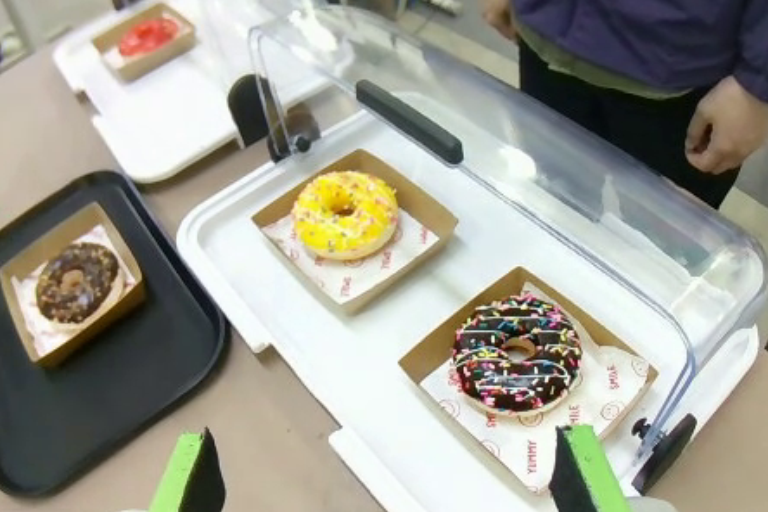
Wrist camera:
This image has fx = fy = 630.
Query: Determine the physical width of the yellow donut at (x=346, y=210). (in millimeters)
Result: 92 mm.
Query: How far away does the yellow donut at (x=346, y=210) sit from the point where this was shot (millimeters)?
Result: 555 mm.
Query: What's the as-the-crow-flies distance from the yellow donut at (x=346, y=210) to the black tray at (x=47, y=426) (millimeters)?
Result: 336 mm.
